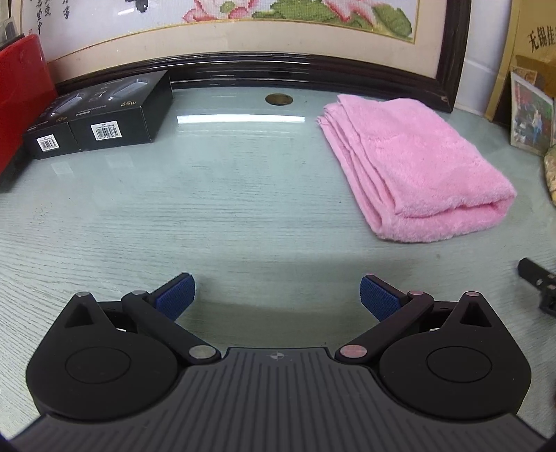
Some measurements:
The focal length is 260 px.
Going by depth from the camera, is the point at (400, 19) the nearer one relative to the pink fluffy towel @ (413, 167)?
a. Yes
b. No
b
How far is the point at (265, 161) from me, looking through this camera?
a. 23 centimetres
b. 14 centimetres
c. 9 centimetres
a
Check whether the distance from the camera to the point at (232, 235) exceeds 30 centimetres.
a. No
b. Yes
a
